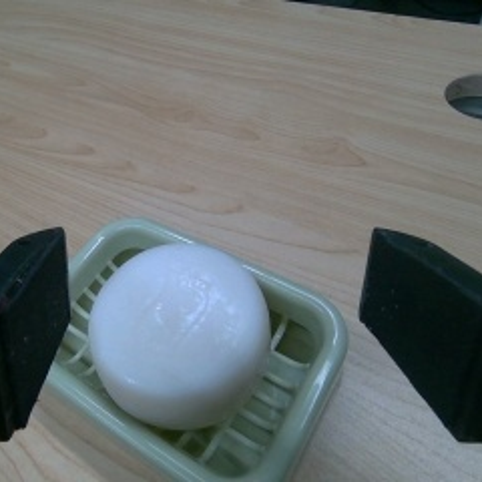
[request] Quick check: width of the white soap? Answer in cm.
[reply] About 6.5 cm.
[request] how far the green dish @ (316, 352) from the white soap @ (179, 334)
Answer in cm.
[reply] About 5.3 cm.
